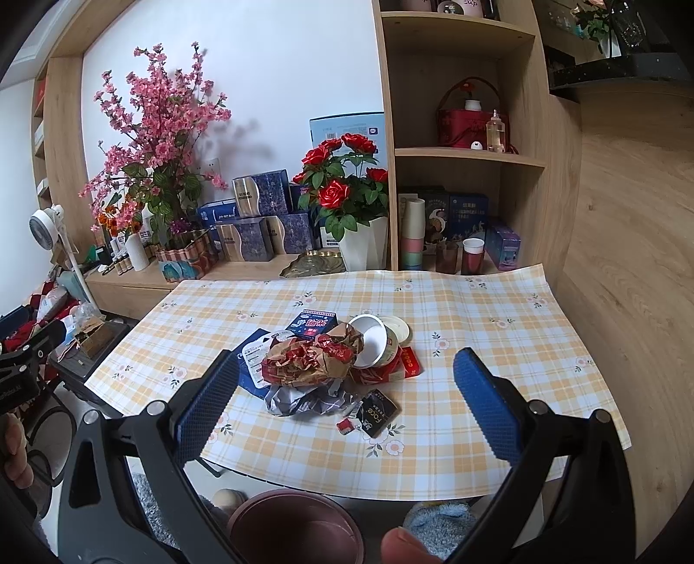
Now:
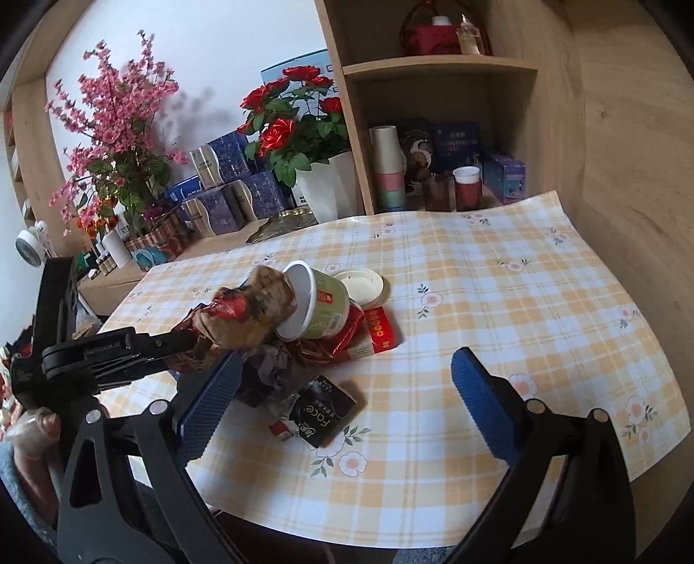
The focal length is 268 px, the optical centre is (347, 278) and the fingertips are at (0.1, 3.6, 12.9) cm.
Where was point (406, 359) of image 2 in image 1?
[426, 383]
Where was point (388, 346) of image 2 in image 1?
[414, 373]
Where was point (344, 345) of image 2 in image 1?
[389, 371]
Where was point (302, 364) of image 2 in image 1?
[359, 383]
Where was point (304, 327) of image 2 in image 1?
[377, 360]
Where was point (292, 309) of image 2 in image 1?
[361, 347]
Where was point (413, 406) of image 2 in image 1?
[431, 412]
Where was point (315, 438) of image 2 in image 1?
[371, 431]
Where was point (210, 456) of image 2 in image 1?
[282, 448]
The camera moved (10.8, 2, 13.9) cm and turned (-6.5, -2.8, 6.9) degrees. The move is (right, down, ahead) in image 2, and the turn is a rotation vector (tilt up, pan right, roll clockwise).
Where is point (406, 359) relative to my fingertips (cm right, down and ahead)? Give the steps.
In image 1: (426, 383)
Lens distortion: too large to triangulate
Depth by eye ≈ 29.8 cm
Right of the camera ≈ 6.9 cm
Down from the camera ≈ 9.5 cm
From the fingertips = (right, down, depth) − fingertips = (6.9, 9.5, 29.8) − (0.1, 3.6, 12.9) = (6.8, 5.9, 16.9) cm
Between the fingers? no
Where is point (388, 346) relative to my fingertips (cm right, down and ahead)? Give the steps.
In image 1: (414, 373)
Lens distortion: too large to triangulate
Depth by eye ≈ 31.0 cm
Right of the camera ≈ 4.9 cm
Down from the camera ≈ 8.2 cm
From the fingertips = (right, down, depth) − fingertips = (4.9, 8.2, 31.0) − (0.1, 3.6, 12.9) = (4.8, 4.6, 18.1) cm
Between the fingers? no
